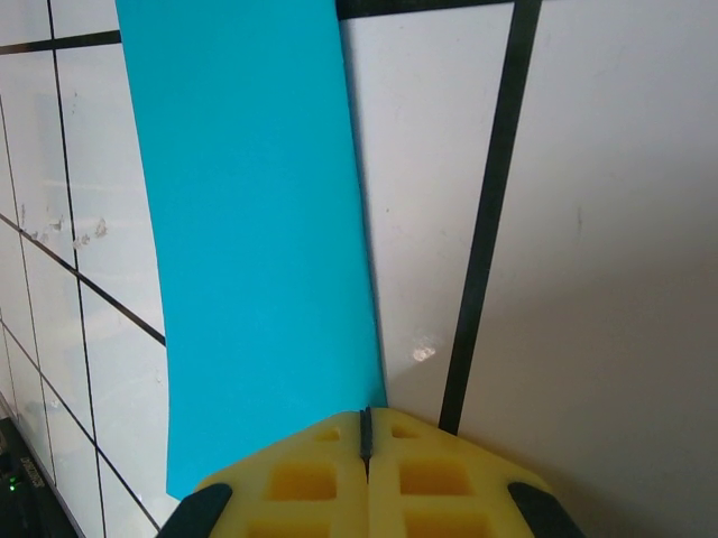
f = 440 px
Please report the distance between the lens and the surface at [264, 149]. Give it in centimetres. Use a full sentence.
In camera coordinates, the surface at [264, 149] has a depth of 10 cm.
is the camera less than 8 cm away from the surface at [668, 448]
Yes.
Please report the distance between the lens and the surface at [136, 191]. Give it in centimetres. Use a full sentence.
The surface at [136, 191] appears at a camera distance of 15 cm.
